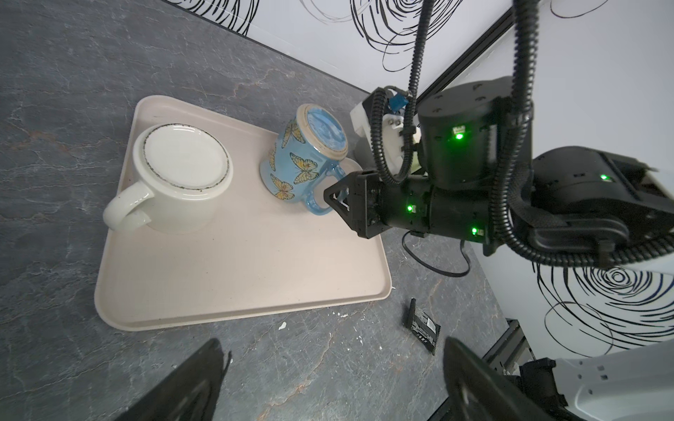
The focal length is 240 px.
From the camera's view, can you rule out the blue butterfly mug at (310,148) being to the left of the white mug at (183,170)?
Answer:
yes
Are both of these false from the camera's view: 'the white mug at (183,170) is right of the gripper' and 'the gripper is left of the white mug at (183,170)'?
Answer:
yes
